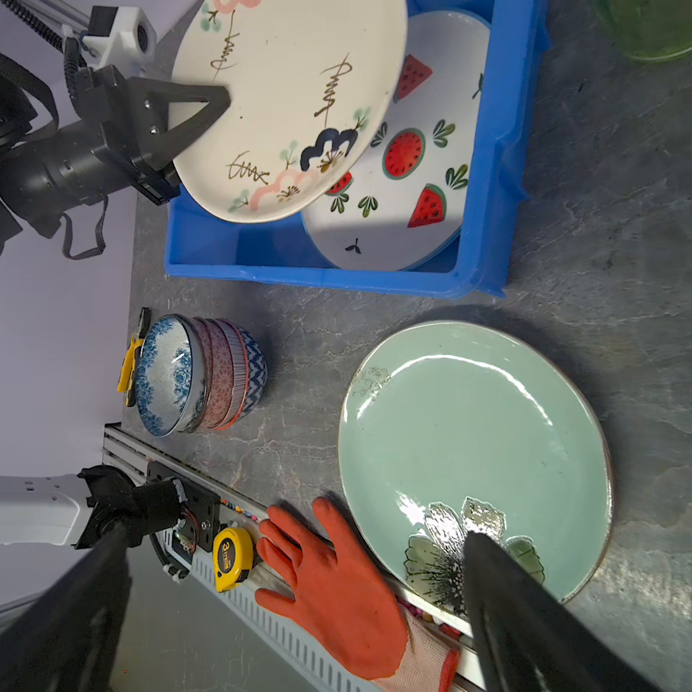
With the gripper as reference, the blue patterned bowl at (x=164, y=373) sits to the left.
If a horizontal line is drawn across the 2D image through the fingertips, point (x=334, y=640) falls below it.
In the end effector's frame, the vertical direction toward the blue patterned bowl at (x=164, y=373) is down.
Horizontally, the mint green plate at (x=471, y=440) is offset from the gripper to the right.
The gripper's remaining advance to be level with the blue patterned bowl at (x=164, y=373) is 320 mm.
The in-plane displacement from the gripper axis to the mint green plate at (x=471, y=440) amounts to 134 mm to the right and 111 mm down.
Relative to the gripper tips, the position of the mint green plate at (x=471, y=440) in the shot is higher.
